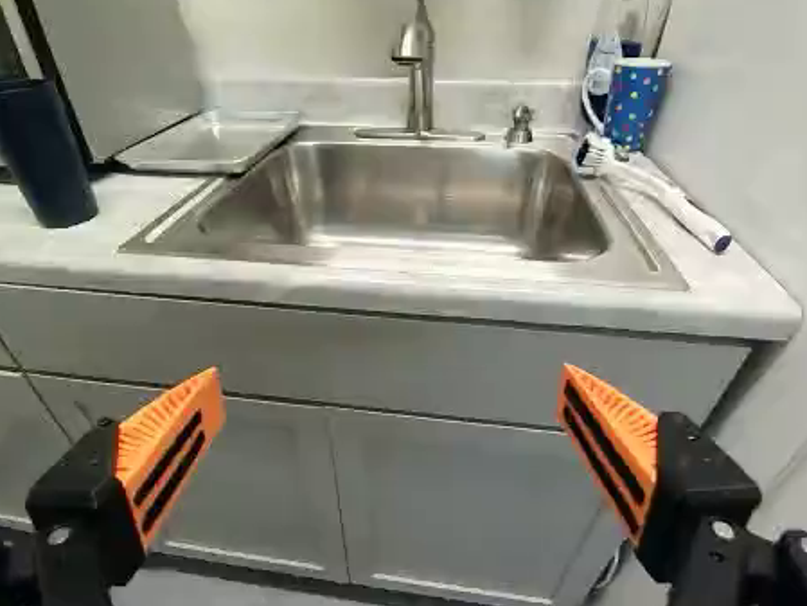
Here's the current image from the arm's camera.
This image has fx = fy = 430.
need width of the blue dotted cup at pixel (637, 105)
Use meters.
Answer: 0.080 m.
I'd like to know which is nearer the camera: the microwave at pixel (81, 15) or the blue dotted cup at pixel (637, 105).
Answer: The microwave.
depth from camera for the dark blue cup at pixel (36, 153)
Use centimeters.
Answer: 50.2 cm.
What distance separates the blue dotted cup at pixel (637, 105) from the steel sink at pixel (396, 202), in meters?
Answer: 0.455 m.
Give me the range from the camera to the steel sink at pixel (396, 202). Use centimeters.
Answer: 88.6 cm.
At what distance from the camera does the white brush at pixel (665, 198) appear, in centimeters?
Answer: 57.2 cm.
